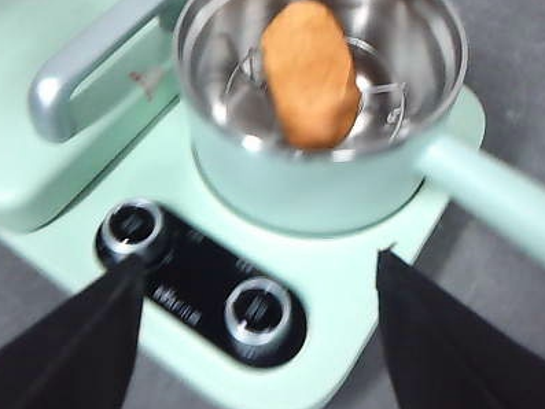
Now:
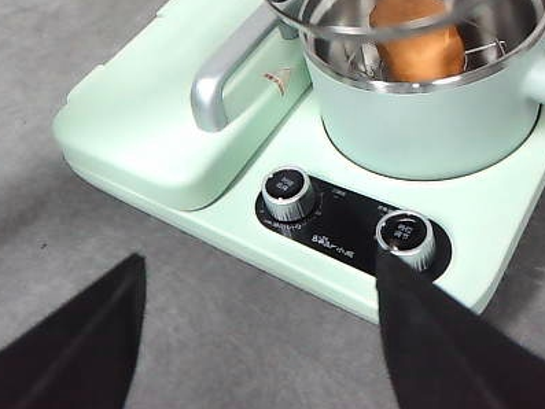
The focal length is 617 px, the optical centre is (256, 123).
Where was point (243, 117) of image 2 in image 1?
[94, 127]
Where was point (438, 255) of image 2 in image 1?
[293, 334]
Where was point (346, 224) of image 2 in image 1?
[198, 279]
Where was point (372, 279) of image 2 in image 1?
[213, 353]
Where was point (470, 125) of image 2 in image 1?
[352, 195]
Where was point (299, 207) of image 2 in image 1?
[146, 252]
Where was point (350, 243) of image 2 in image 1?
[199, 301]
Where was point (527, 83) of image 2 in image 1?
[421, 161]
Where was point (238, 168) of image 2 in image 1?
[82, 185]
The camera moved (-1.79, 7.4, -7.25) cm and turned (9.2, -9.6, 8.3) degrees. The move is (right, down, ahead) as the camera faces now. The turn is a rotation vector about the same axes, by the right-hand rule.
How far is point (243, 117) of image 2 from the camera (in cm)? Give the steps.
In image 1: (94, 127)
Lens distortion: small
Without the rotation = (94, 127) rotated by (-9.2, 9.6, -8.3) degrees = (208, 241)
Shift in y = 241 - 117 = 124 px
Pixels from centre = 241 - 123 = 118 px
Depth = (focal length · move down - pixels from centre · move ahead) / shift = (617 · 7.4 - 118 · (-7.25)) / 124 = (4565.8 - (-855.5)) / 124 = 5421.3 / 124 = 43.7 cm
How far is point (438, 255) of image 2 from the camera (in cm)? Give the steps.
In image 1: (293, 334)
Lens distortion: small
Without the rotation = (293, 334) rotated by (-9.2, 9.6, -8.3) degrees = (447, 444)
Shift in y = 444 - 255 = 189 px
Pixels from centre = 444 - 123 = 321 px
Depth = (focal length · move down - pixels from centre · move ahead) / shift = (617 · 7.4 - 321 · (-7.25)) / 189 = (4565.8 - (-2327.25)) / 189 = 6893.05 / 189 = 36.5 cm
